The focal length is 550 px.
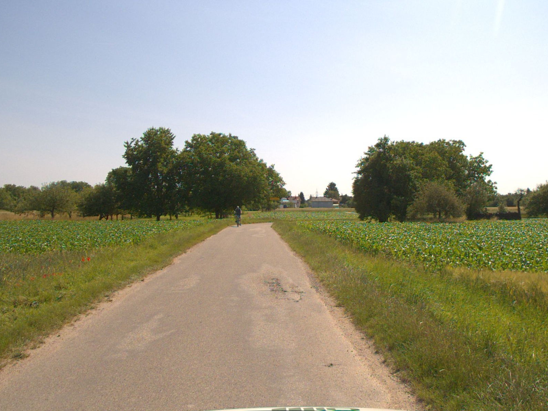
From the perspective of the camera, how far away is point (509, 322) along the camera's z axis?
617cm

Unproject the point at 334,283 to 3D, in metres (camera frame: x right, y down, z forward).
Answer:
(1.10, 1.36, 10.05)

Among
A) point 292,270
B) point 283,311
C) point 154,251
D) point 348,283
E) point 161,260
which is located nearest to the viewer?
point 283,311

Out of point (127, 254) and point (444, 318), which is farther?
point (127, 254)

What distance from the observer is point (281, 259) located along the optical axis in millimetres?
15667

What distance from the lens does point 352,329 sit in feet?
22.1

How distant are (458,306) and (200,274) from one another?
22.0ft

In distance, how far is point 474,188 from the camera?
77.3 meters

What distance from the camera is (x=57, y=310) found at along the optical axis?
771 centimetres

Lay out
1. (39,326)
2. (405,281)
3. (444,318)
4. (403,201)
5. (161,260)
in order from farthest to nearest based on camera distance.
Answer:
(403,201)
(161,260)
(405,281)
(39,326)
(444,318)

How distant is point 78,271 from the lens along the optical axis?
469 inches

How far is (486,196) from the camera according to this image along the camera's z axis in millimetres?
77470

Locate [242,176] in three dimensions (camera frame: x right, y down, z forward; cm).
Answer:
(-433, -379, 7592)

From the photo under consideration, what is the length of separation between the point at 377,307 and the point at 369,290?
1163 mm

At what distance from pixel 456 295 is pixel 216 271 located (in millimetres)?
6351

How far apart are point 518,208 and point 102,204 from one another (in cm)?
5935

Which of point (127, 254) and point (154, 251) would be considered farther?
point (154, 251)

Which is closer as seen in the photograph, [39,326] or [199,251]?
[39,326]

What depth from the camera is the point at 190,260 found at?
16163 millimetres

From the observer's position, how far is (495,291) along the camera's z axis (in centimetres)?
909

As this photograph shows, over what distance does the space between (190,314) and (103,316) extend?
125cm

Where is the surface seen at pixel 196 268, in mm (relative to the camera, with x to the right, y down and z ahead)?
(-1960, 1496, 13979)

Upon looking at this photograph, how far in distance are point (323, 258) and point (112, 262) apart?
5.31 m
